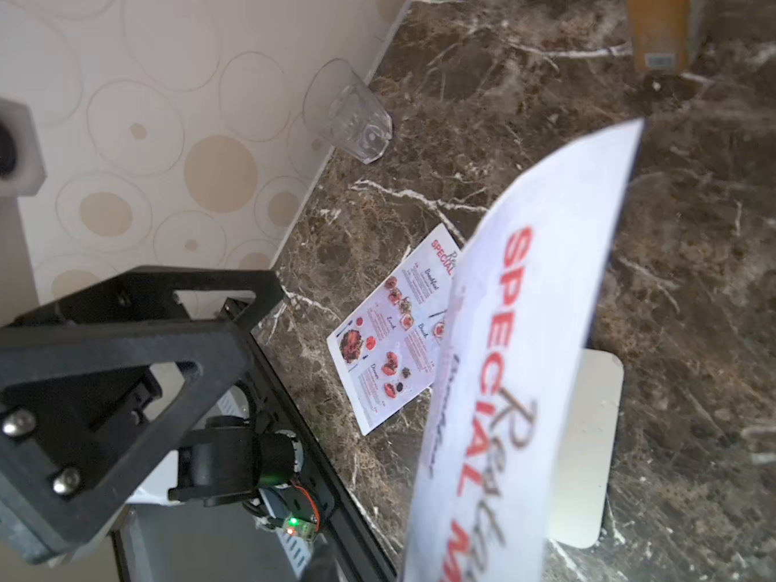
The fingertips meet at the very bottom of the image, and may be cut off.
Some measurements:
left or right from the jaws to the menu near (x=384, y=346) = left
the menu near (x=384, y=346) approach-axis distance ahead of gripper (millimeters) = 348
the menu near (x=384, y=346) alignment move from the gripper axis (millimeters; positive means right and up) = [-12, -121]
